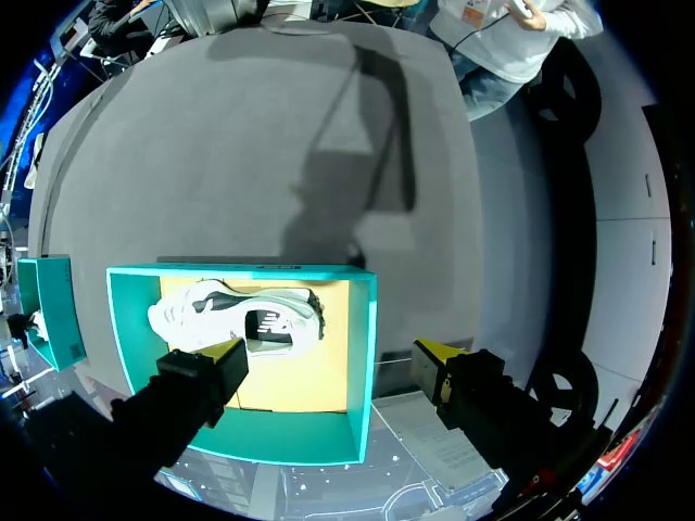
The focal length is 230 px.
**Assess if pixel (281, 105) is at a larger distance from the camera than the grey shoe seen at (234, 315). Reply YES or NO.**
YES

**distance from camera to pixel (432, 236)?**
I'd say 39.1 centimetres.

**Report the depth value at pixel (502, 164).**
That's 118.9 centimetres.

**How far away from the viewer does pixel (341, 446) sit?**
It's about 28.5 centimetres away.

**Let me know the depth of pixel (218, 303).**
The depth is 27.5 centimetres.

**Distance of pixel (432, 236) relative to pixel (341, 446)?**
Around 40.1 centimetres.

